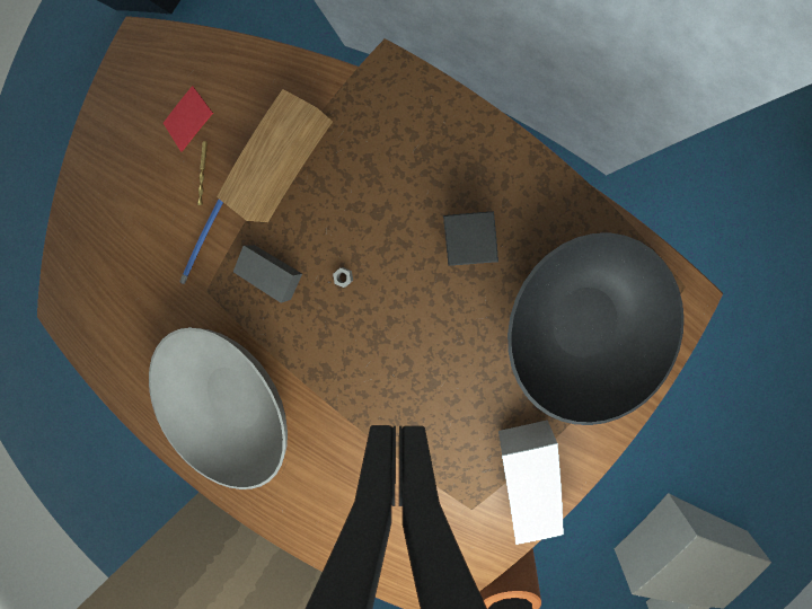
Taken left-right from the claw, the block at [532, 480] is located 0.122m to the right.
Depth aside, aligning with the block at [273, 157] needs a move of 0.113m to the left and 0.077m up.
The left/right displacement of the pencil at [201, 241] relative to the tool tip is 0.222m to the left.
